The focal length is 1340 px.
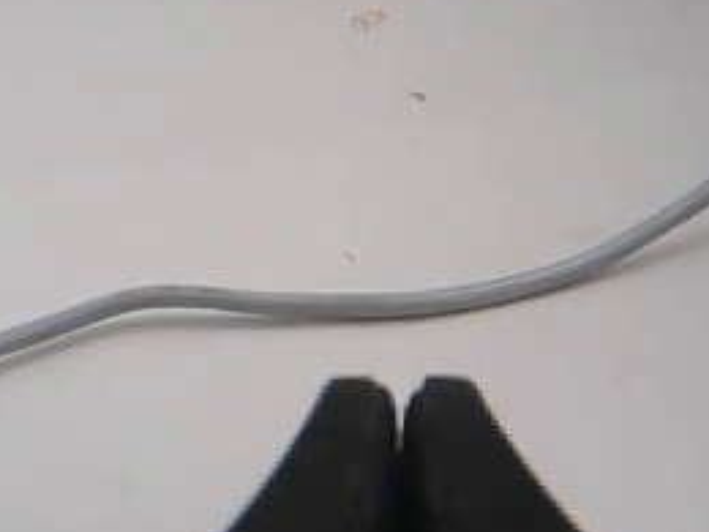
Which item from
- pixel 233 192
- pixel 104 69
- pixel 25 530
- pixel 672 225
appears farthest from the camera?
pixel 104 69

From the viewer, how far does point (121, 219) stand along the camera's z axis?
47.0 cm

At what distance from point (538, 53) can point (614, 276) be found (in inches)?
5.65

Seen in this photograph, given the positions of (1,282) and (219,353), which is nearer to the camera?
(219,353)

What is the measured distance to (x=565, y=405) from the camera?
378mm

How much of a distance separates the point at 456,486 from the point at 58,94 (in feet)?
1.555

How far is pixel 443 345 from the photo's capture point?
1.323 feet

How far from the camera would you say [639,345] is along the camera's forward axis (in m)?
0.395

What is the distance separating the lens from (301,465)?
10.0cm

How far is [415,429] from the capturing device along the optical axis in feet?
0.347

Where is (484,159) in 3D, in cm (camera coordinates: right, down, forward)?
(4.6, -3.8, 47.8)

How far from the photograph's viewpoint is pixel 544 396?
38.2 centimetres

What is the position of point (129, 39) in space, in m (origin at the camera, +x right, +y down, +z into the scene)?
(-0.097, -0.097, 0.575)

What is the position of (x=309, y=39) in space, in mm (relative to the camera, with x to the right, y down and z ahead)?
(-19, -96, 562)

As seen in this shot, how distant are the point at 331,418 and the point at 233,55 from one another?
1.511 feet

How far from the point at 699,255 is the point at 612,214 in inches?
1.35

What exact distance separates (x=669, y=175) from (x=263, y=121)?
0.155 meters

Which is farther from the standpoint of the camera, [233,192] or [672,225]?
[233,192]

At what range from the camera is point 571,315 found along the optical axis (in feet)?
1.336

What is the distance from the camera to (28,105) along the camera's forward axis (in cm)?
53.9

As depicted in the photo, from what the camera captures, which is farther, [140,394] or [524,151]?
[524,151]

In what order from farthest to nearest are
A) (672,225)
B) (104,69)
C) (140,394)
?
(104,69) → (672,225) → (140,394)

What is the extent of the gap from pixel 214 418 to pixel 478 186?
5.25 inches
